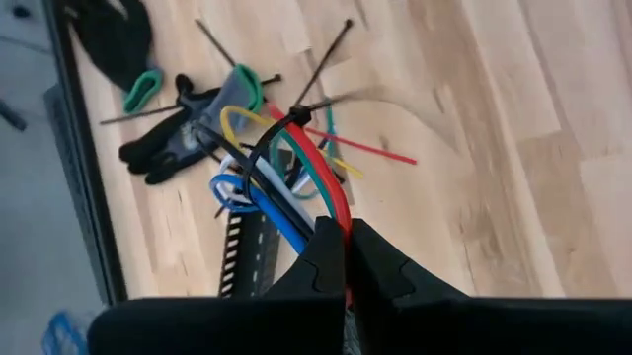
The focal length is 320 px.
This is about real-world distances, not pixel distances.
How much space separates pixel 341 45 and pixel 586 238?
32.8 centimetres

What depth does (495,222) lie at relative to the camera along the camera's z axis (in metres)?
0.334

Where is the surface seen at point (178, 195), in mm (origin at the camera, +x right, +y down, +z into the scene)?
(-193, 21, 439)

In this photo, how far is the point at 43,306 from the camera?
166.7cm

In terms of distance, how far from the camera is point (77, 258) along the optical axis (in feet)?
5.285

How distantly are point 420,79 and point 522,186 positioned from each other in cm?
15.7

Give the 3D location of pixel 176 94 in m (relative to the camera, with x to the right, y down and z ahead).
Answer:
(-0.196, -0.120, 0.440)

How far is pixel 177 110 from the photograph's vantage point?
1.439 ft

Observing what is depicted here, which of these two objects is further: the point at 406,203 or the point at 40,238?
the point at 40,238

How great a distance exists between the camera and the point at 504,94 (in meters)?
0.332

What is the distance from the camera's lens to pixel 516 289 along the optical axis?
328mm

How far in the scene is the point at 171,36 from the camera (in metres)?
0.444

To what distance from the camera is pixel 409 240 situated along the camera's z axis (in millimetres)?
357

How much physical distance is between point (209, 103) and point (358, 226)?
1.170ft

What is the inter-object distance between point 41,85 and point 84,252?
0.928 meters

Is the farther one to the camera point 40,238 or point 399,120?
point 40,238
